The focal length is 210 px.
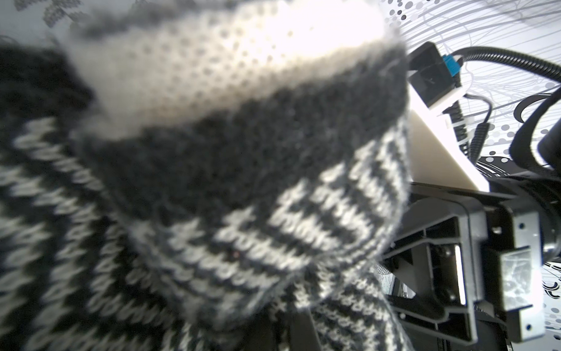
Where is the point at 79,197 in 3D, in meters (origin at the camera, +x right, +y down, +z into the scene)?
(-0.053, 0.005, 0.054)

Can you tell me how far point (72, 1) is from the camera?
3.00 inches

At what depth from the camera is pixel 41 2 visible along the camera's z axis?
68mm

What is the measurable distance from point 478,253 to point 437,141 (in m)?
0.060

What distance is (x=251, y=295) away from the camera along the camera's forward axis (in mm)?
62

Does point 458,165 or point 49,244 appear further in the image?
point 458,165

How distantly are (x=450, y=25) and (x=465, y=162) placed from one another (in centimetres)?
56.7

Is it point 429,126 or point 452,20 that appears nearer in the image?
point 429,126

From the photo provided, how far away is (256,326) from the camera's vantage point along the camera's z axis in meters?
0.066

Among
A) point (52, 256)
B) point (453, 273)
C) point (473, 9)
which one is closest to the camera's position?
point (52, 256)

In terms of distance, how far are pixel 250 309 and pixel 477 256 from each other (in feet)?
0.397

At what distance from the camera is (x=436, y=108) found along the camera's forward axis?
13.2cm

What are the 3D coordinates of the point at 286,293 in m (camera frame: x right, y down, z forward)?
(0.002, 0.036, 0.067)

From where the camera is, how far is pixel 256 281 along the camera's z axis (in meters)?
0.060

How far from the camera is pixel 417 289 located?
0.404ft

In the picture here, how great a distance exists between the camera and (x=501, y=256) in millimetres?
103

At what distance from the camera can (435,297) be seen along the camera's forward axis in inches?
4.60

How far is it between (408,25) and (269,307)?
68.0 centimetres

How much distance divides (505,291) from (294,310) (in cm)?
11.1

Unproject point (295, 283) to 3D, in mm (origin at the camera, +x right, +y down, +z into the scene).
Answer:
(5, 33, 68)

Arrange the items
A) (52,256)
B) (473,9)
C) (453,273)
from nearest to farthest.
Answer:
(52,256)
(453,273)
(473,9)

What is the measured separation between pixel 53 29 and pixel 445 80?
0.634ft

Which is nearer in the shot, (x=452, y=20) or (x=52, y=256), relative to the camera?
(x=52, y=256)
